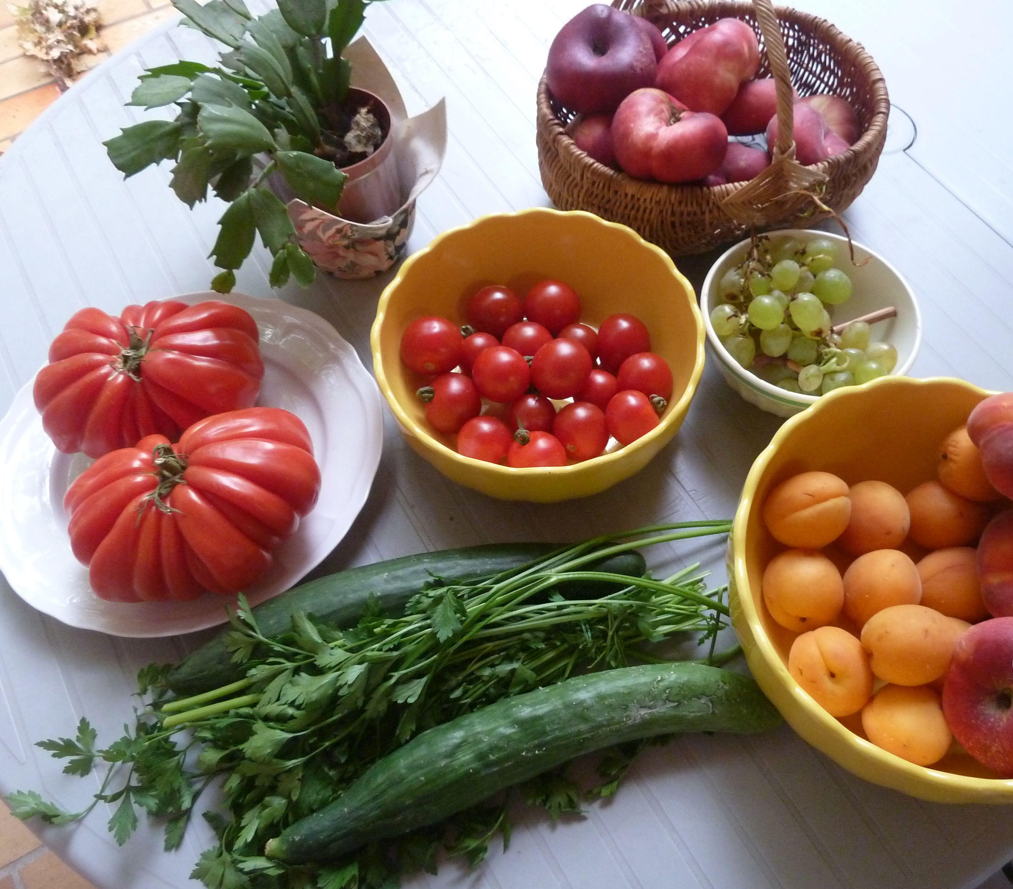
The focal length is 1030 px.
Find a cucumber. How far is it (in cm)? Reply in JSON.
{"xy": [521, 748], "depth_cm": 51.0}
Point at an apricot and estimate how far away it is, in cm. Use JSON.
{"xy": [911, 644], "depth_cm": 48.0}
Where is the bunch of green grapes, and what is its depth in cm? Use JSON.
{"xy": [795, 318], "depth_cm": 59.4}
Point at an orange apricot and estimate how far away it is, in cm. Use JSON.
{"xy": [807, 510], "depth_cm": 52.3}
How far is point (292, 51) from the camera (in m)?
0.595
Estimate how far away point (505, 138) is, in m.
0.758
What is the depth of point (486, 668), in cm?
54.4
